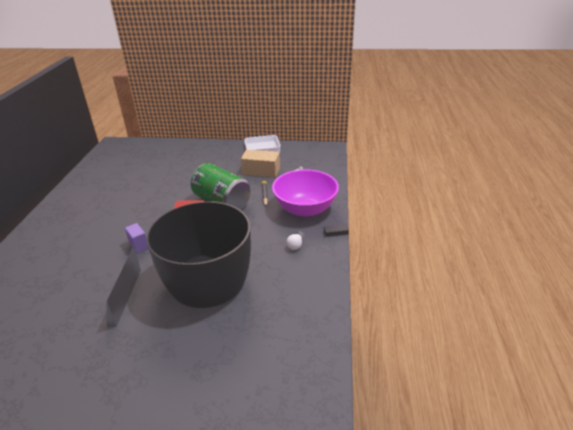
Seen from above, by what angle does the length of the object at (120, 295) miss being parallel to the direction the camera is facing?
Around 3 degrees.
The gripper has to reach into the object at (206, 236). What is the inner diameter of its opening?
Around 15.3 cm.
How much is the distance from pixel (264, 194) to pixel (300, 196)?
Around 7.6 cm.
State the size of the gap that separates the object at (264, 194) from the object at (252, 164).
Around 3.1 cm.
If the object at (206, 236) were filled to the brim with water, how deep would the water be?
Around 10.3 cm.
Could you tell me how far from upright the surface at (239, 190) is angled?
Around 0 degrees.
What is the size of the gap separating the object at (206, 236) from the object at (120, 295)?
Around 4.5 cm.
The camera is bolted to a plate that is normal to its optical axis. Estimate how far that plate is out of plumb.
Around 36 degrees.
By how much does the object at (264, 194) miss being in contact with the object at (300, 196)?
Around 3.0 cm.
